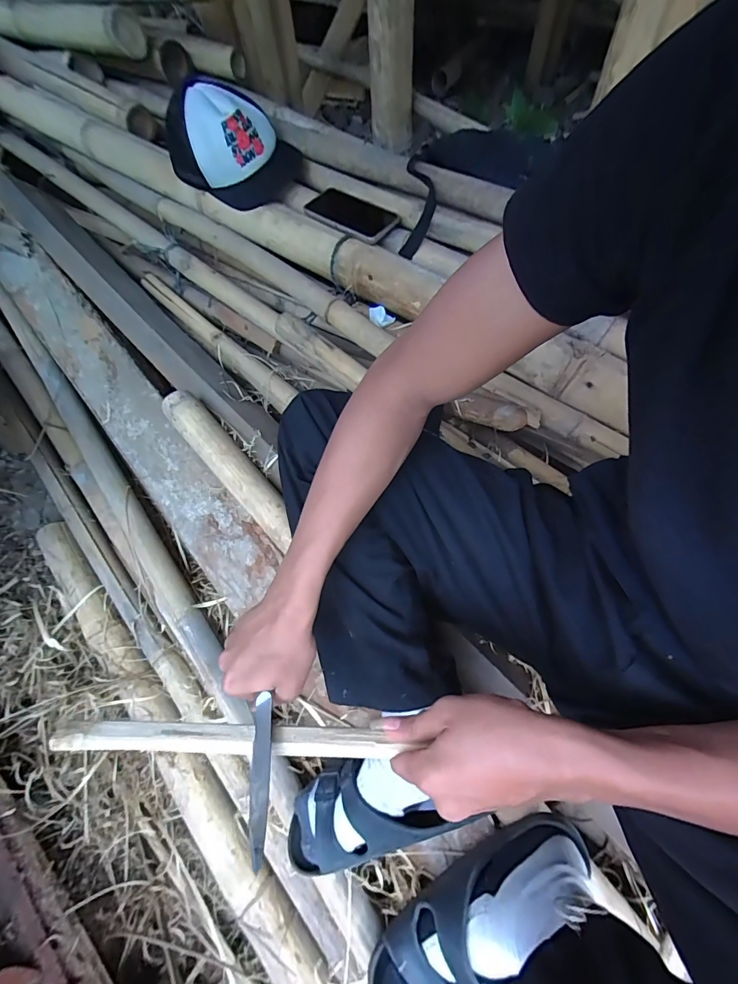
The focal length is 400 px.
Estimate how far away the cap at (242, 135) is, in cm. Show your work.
Opposite edges: (171, 96), (282, 198)
Actual size parallel to the image plane ≈ 27.8 cm
Apparent size = sqrt((282 - 171)^2 + (198 - 96)^2) = 151 px
Distance from the camera = focal length * actual size / apparent size = 400 * 27.8 / 151 = 73.6 cm
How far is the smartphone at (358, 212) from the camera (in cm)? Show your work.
Opposite edges: (311, 199), (391, 232)
Actual size parallel to the image plane ≈ 14.9 cm
Apparent size = sqrt((391 - 311)^2 + (232 - 199)^2) = 87 px
Distance from the camera = focal length * actual size / apparent size = 400 * 14.9 / 87 = 68.5 cm
